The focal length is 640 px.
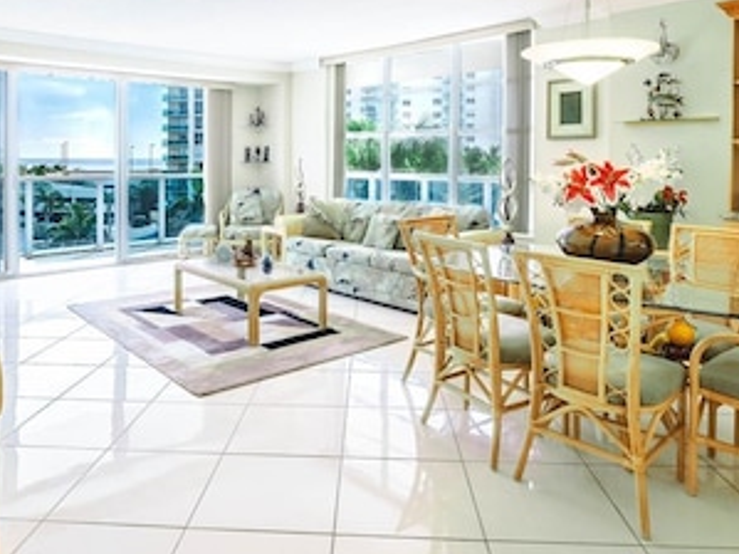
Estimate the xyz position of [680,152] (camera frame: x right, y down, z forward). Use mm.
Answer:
(2232, -925, 4653)

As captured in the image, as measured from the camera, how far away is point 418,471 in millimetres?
2750

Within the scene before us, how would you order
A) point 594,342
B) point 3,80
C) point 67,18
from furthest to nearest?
point 3,80, point 67,18, point 594,342

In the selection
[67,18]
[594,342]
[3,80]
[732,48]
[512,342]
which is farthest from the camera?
[3,80]

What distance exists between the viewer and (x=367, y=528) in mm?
2337

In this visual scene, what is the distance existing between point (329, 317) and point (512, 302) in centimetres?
214

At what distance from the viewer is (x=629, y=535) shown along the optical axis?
2.33 m

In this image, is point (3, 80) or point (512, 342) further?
point (3, 80)

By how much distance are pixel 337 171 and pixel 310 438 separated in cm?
492

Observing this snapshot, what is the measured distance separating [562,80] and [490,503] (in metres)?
3.93

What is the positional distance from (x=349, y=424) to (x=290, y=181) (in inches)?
212

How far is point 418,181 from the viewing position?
6822 millimetres

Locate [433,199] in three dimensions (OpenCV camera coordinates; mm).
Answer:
(658, -851, 6712)

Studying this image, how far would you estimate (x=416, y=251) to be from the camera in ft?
11.3

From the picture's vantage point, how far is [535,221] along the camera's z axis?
5664 millimetres

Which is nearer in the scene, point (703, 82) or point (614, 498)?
point (614, 498)

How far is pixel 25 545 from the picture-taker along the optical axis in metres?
2.17

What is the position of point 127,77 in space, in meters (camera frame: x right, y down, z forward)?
(-2.82, -2.33, 7.13)

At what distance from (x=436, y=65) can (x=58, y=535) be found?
5.50m

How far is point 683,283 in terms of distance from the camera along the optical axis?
299cm

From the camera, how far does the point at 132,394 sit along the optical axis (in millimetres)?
3505

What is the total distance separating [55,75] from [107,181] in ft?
4.31

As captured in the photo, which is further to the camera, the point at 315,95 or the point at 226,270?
the point at 315,95
